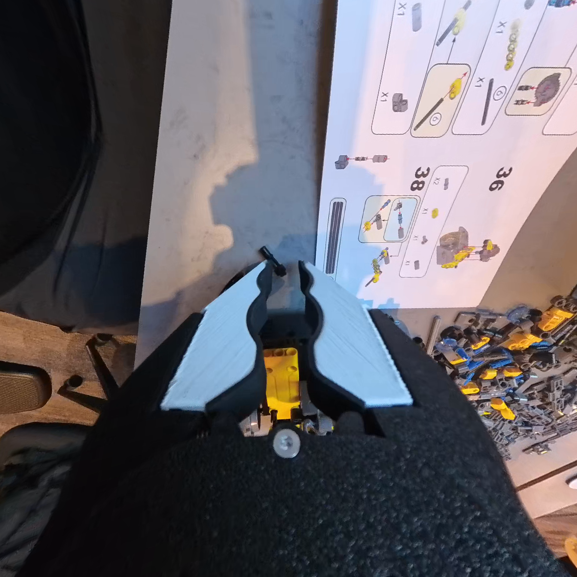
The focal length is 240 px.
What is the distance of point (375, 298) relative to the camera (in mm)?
178

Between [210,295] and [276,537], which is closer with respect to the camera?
[276,537]

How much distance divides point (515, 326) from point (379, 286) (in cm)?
12.1

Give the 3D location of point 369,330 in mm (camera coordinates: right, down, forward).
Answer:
(29, 15, 87)

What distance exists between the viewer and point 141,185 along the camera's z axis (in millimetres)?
235

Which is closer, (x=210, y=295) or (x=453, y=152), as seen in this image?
(x=453, y=152)

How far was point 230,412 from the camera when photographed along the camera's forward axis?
67 mm

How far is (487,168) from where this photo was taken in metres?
0.128

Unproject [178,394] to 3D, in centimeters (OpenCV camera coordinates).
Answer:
(-3.0, 2.8, 6.5)

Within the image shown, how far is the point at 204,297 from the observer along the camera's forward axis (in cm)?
17.4

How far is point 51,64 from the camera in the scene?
17.6 centimetres

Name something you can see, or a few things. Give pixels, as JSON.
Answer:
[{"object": "small black plastic pin", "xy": [272, 261]}]

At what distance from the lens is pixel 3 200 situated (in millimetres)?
185

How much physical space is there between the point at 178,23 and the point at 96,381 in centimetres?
157.9

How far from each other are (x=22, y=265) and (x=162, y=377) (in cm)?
28.9

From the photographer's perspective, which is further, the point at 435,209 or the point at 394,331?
the point at 435,209

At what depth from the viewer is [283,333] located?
160 mm

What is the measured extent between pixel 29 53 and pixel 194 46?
162mm
